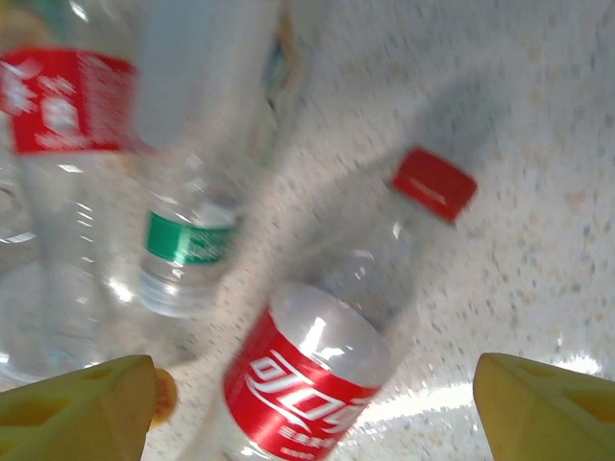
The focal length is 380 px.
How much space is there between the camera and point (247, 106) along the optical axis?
149 millimetres

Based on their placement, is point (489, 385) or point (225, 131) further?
point (225, 131)

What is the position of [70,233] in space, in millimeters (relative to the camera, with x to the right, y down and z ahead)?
(-153, 0, 240)

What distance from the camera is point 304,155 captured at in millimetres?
188

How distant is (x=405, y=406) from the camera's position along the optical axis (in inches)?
7.32

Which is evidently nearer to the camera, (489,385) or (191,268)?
(489,385)

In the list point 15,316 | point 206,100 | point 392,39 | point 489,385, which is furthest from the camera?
point 15,316

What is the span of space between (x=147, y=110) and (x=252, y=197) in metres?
0.064

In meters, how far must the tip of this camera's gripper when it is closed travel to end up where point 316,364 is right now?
0.044

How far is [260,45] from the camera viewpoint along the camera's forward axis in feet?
0.457

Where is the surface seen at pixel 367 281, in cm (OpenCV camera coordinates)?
(2.8, 2.3, 17.9)

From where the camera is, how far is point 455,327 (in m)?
0.173

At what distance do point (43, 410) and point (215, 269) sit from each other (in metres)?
0.111

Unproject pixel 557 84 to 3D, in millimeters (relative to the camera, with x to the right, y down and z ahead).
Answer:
(99, -60, 148)

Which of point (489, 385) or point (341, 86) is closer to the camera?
point (489, 385)

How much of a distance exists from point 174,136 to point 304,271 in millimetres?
90

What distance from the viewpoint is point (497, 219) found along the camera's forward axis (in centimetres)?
16.2

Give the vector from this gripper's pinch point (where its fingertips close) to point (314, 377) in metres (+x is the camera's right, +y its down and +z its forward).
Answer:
(0.001, 0.017, 0.043)

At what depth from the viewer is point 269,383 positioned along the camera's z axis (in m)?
0.142

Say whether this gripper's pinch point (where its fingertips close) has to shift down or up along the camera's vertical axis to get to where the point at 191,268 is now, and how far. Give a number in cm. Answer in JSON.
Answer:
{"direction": "up", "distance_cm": 1.9}

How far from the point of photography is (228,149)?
0.156 m

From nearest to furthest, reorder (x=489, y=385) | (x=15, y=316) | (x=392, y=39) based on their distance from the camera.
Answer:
(x=489, y=385)
(x=392, y=39)
(x=15, y=316)

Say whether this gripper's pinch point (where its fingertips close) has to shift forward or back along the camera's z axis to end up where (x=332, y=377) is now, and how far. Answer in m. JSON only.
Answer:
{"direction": "forward", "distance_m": 0.042}

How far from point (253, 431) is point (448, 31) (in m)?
0.183

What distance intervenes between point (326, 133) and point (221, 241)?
0.236 ft

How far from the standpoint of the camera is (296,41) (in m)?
0.182

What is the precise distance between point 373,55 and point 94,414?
0.553ft
